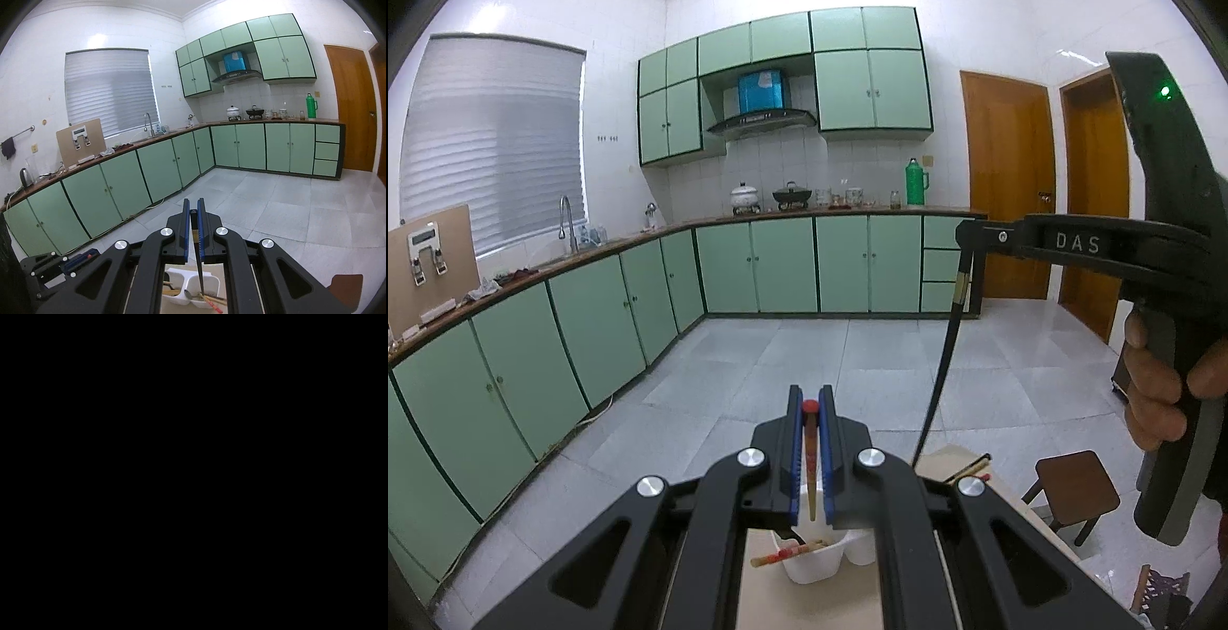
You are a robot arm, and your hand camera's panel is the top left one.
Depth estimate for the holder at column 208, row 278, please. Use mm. 266
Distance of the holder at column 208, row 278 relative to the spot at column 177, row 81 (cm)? 291.1
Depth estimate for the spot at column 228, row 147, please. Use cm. 234.9
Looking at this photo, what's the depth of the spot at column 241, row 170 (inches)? 91.9
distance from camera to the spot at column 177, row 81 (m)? 2.504
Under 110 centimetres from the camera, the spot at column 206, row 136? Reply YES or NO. NO
